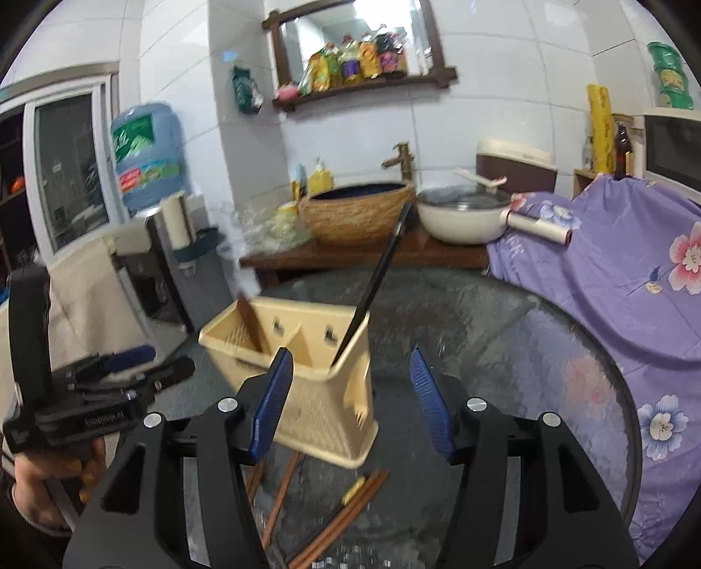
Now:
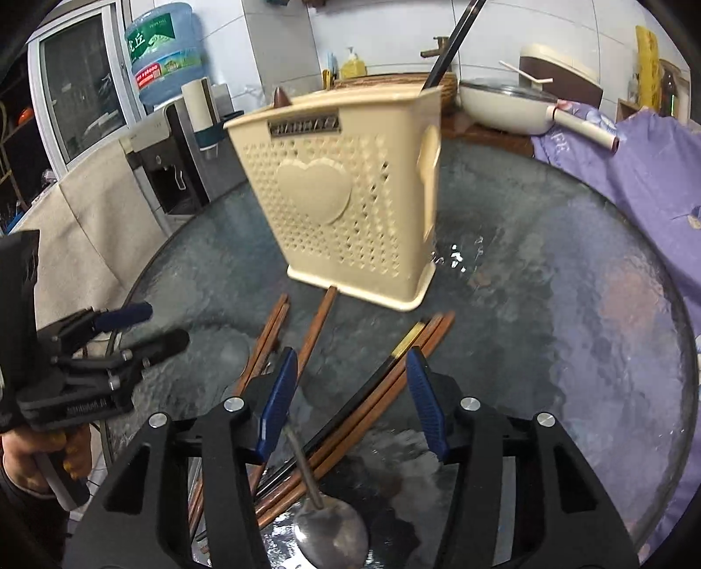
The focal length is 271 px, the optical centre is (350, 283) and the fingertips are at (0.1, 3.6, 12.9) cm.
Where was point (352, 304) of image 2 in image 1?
[312, 462]
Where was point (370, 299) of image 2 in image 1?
[325, 459]
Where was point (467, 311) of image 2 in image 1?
[405, 460]
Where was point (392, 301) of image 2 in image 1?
[341, 460]
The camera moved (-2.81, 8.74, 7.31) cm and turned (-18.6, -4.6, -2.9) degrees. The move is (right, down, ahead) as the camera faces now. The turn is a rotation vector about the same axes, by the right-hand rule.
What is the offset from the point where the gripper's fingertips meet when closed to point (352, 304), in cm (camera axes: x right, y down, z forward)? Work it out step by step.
Match in image 1: (312, 462)
Lens distortion: too large to triangulate
Depth by eye ≈ 22.5 cm
Right of the camera = (x - centre x) * depth / focal length = (352 - 350) * 22.5 / 271 = 0.2 cm
Down from the camera = (y - centre y) * depth / focal length = (304 - 283) * 22.5 / 271 = 1.7 cm
Offset = (right, down, depth) - fingertips = (0.2, 1.7, 22.5) - (0.1, 3.6, 12.9) = (0.1, -1.9, 9.6) cm
Between the fingers? no
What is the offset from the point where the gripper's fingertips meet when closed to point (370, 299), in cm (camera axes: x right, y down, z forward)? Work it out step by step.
Match in image 1: (325, 459)
Lens distortion: too large to triangulate
Depth by eye ≈ 22.0 cm
Right of the camera = (x - centre x) * depth / focal length = (370 - 350) * 22.0 / 271 = 1.6 cm
Down from the camera = (y - centre y) * depth / focal length = (299 - 283) * 22.0 / 271 = 1.3 cm
Offset = (right, down, depth) - fingertips = (1.6, 1.3, 22.0) - (0.1, 3.6, 12.9) = (1.5, -2.3, 9.1) cm
Between the fingers? no
